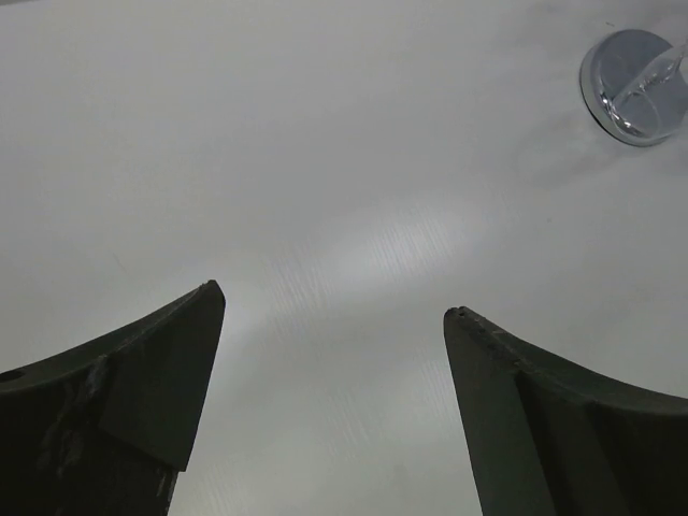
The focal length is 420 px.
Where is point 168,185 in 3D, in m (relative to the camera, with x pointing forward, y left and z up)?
(0.405, 0.173, 0.075)

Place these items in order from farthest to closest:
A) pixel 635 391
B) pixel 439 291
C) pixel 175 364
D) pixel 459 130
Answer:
pixel 459 130, pixel 439 291, pixel 175 364, pixel 635 391

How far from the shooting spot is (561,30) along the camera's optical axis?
0.521 metres

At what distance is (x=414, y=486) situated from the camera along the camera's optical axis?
16.01 inches

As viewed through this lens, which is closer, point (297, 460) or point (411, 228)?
point (297, 460)

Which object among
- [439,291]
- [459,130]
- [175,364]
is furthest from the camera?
[459,130]

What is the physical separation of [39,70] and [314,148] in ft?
0.892

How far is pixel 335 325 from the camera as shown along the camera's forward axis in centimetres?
41.5

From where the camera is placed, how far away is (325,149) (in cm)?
44.0

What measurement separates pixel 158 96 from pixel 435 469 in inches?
18.16

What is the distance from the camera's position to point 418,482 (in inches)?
16.06

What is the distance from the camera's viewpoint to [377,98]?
0.460 meters

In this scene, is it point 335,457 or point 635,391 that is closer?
point 635,391

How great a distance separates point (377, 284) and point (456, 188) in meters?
0.140

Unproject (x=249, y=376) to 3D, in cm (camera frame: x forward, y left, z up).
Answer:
(39.4, 9.1, -10.6)

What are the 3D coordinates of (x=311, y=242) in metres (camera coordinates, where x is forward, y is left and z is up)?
(0.423, 0.036, 0.021)

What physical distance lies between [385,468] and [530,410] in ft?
1.189

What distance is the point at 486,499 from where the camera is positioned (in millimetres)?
111

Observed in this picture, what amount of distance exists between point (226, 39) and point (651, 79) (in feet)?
1.648

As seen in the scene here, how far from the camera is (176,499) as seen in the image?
366 millimetres

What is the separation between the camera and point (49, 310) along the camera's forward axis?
0.371m

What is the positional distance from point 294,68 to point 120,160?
0.656 ft
